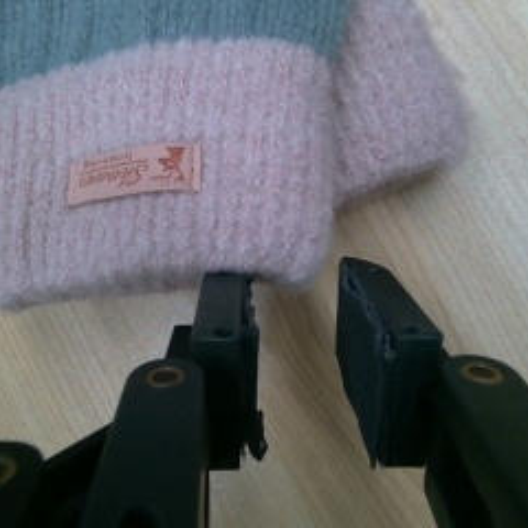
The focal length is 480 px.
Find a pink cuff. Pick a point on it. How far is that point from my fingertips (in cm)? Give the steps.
Where the fingertips would meet: pixel (290, 291), depth ≈ 11.2 cm
Pink cuff: pixel (150, 221), depth ≈ 10.6 cm
Ahead = object depth - fingertip depth = 10.6 - 11.2 = -0.6 cm
Right of the fingertips ≈ -3.1 cm
Down from the fingertips ≈ -1.6 cm
Straight-line distance = sqrt(ahead^2 + right^2 + down^2) = sqrt((-0.6)^2 + (-3.1)^2 + (-1.6)^2) = 3.5 cm
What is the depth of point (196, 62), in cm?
10.9
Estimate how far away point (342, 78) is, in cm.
11.1
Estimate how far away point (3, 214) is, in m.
0.11
